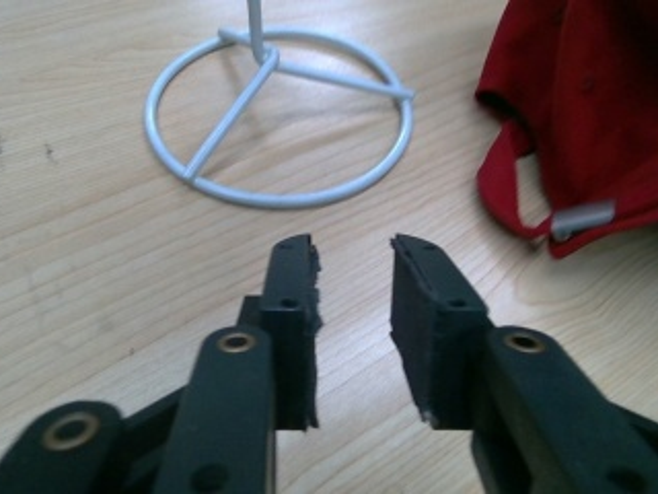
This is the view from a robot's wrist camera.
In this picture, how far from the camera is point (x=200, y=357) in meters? 0.067 meters.
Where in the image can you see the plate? This photo doesn't show any plate.
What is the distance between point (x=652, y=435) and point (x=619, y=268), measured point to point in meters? 0.152 meters.
